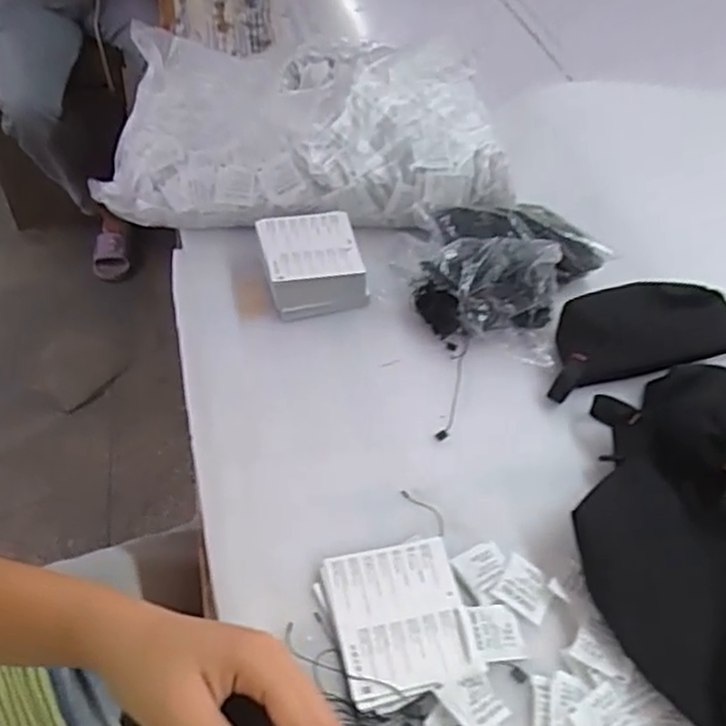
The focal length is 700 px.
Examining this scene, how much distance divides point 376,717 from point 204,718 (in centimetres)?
17.7

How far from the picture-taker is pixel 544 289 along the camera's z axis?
26.18 inches

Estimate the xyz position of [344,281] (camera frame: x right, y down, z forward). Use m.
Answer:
(-0.018, -0.078, 0.670)

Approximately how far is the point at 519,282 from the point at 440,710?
0.368 m

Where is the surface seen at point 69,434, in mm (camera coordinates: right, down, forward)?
(-653, 158, 1557)

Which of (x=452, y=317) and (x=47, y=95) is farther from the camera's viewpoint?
(x=47, y=95)

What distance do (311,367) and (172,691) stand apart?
0.370 metres

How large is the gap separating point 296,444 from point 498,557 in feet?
0.637

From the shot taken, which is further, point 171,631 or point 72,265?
point 72,265

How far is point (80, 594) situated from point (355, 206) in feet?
1.589

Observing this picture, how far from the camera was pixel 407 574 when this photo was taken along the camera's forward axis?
0.509m

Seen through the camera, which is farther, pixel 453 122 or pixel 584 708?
pixel 453 122

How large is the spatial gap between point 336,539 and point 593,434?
0.247 metres

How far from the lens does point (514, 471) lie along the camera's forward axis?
1.906 feet

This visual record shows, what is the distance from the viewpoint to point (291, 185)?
2.375 ft

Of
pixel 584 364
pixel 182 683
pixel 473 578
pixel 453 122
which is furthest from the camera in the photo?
pixel 453 122

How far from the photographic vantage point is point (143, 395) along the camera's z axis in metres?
1.581

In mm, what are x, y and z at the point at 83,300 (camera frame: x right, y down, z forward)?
(-700, -155, 1754)

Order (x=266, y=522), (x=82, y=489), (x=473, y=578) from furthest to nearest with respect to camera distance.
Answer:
(x=82, y=489), (x=266, y=522), (x=473, y=578)

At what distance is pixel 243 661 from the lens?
312 mm

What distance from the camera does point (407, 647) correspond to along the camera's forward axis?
1.567ft

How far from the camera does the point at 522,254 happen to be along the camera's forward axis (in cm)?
64.6

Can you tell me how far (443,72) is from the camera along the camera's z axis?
2.845 feet
